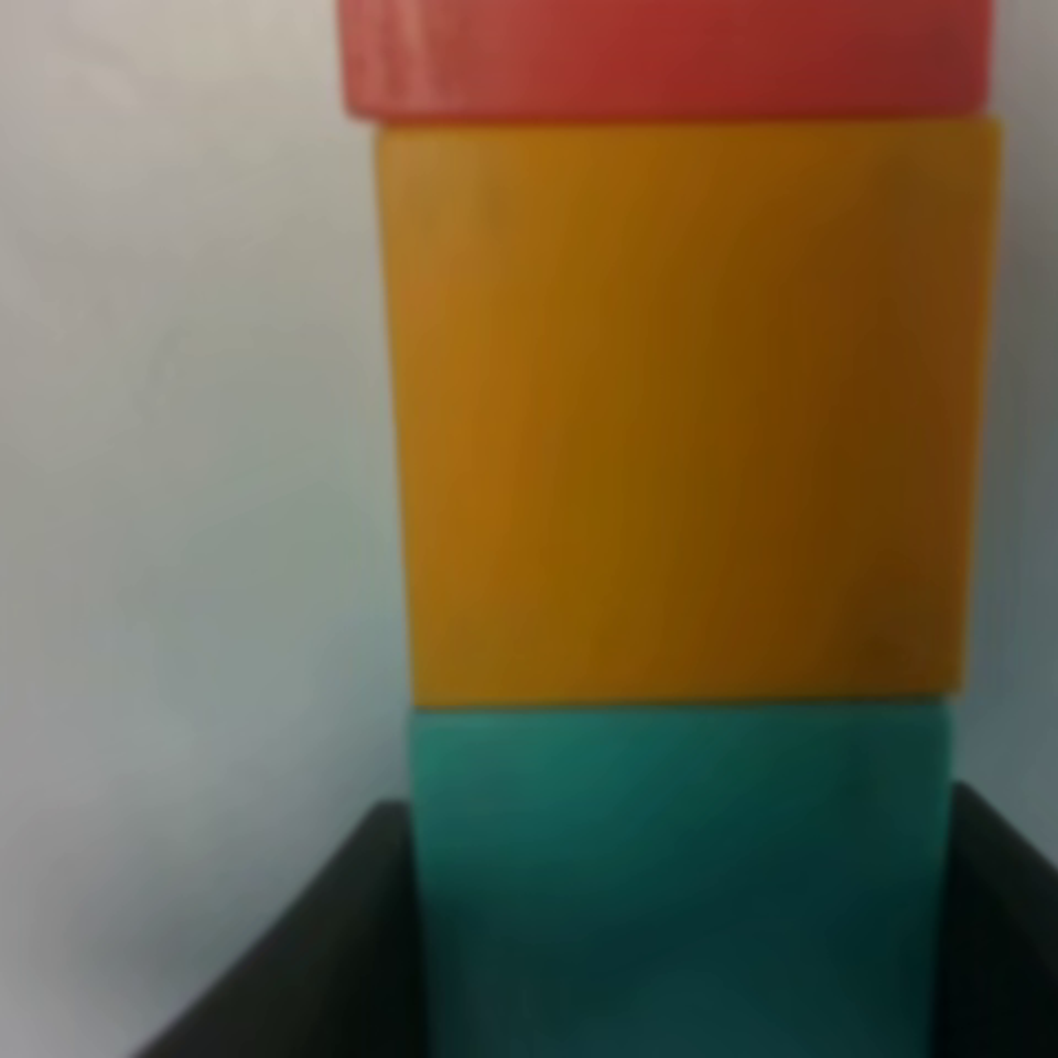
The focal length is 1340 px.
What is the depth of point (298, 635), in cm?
13.2
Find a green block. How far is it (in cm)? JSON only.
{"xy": [673, 862], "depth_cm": 11.6}
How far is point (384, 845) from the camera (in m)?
0.118
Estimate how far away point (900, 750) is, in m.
0.113
